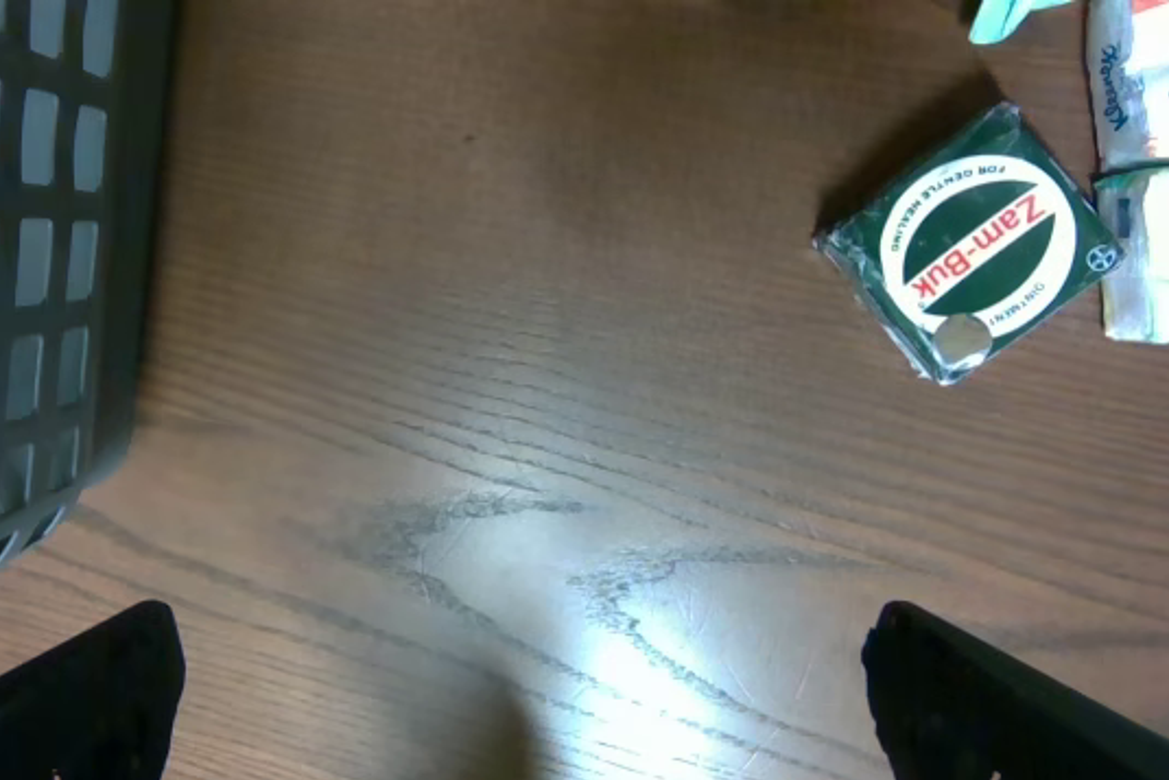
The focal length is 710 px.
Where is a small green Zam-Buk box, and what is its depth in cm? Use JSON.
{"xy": [979, 243], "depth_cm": 21.5}
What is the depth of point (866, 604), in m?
0.264
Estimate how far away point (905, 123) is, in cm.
23.4
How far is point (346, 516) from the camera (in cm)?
29.5
